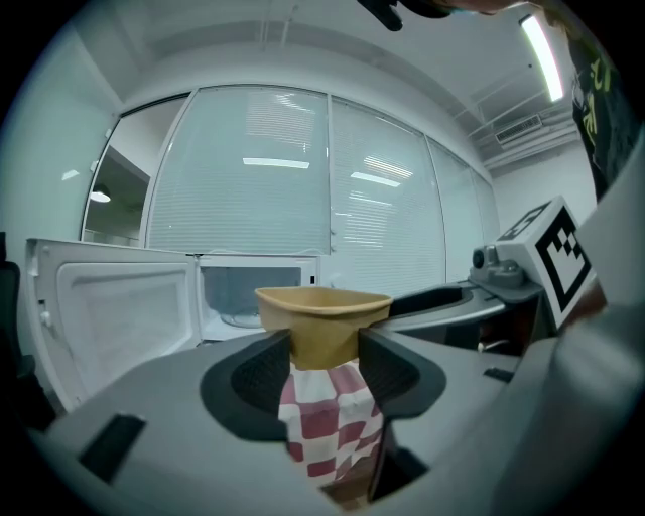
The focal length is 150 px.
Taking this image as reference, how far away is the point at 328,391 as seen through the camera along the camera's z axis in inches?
8.85

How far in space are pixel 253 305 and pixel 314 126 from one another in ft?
3.796

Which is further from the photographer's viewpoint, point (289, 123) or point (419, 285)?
point (419, 285)

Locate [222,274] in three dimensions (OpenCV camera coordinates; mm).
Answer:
(-404, 67, 528)

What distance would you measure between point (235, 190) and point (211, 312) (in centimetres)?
61.7

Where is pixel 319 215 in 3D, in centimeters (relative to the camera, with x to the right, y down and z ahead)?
(-2.8, -23.8, 83.0)

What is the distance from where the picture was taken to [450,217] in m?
1.229

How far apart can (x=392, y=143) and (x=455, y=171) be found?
3.508 ft

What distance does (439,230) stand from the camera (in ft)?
3.778

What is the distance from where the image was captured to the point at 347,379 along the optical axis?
25.8 centimetres

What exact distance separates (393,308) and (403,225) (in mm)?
1038

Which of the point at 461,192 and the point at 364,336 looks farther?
the point at 461,192

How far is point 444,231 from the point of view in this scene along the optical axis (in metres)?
1.175

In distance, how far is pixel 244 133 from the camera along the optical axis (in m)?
0.707

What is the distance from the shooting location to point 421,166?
1.146 metres

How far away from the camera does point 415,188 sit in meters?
1.087

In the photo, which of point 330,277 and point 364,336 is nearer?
point 364,336

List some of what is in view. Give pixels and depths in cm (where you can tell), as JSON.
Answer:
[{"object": "glass wall", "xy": [303, 172]}, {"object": "container", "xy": [323, 321], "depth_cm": 10.5}, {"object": "ceiling lamp", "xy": [541, 55]}]
